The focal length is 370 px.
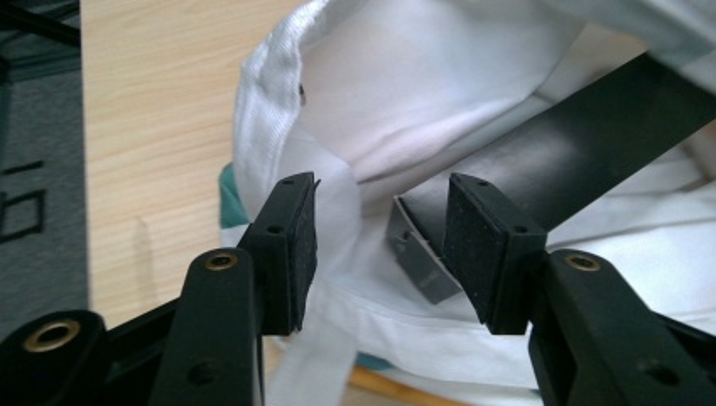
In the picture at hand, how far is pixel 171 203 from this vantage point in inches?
8.77

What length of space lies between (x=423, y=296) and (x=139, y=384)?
0.149 meters

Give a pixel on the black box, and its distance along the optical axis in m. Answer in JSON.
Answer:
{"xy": [576, 142], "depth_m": 0.173}

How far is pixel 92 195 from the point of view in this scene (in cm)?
22.5

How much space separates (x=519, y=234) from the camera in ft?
0.251

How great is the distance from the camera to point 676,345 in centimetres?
5.3

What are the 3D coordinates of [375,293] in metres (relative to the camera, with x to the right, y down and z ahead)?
(0.010, 0.046, 0.186)

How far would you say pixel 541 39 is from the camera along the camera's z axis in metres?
0.231

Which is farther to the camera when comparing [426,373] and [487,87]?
[487,87]

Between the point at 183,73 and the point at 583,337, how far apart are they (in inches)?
11.34

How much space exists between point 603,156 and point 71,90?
4.076 feet

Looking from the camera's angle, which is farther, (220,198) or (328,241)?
(220,198)

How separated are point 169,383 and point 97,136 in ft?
0.836

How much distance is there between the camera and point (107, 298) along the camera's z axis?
0.654ft

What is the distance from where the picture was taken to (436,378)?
0.489ft

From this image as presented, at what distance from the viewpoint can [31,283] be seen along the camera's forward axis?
78.4cm

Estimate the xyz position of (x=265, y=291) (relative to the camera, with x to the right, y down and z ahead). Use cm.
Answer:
(-2.0, 2.0, 8.1)

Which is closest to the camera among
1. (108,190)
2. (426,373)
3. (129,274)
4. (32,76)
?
(426,373)
